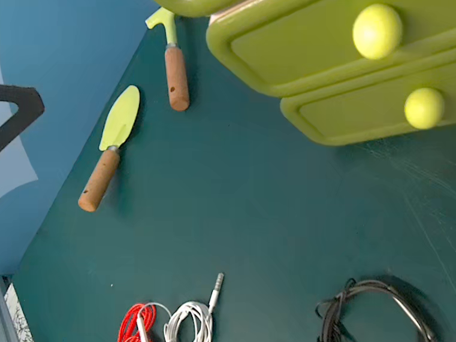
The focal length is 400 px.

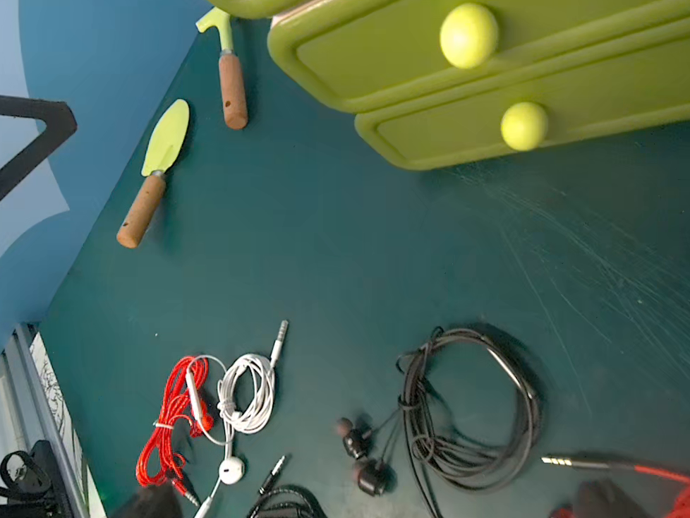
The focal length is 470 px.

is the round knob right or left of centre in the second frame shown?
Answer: right
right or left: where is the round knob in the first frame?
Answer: right
